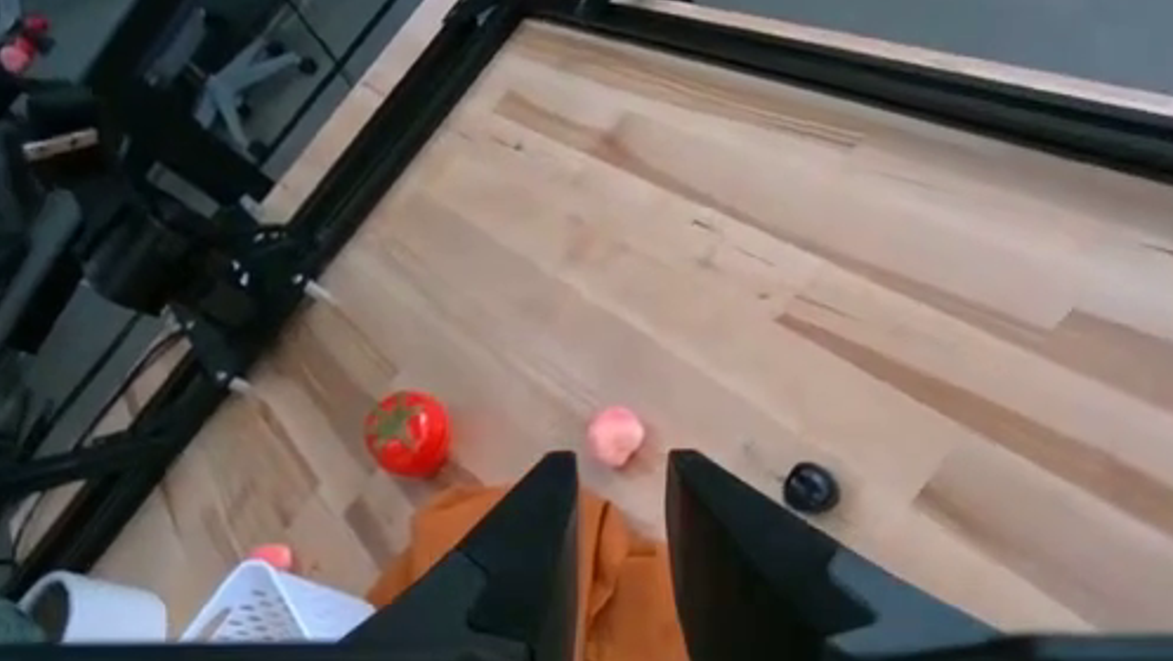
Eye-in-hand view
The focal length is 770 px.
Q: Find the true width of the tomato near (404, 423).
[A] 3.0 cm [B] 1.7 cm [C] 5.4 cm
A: [C]
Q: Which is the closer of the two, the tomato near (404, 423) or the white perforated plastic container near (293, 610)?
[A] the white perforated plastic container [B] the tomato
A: [A]
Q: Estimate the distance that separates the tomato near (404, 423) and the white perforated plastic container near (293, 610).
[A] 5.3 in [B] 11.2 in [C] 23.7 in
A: [A]
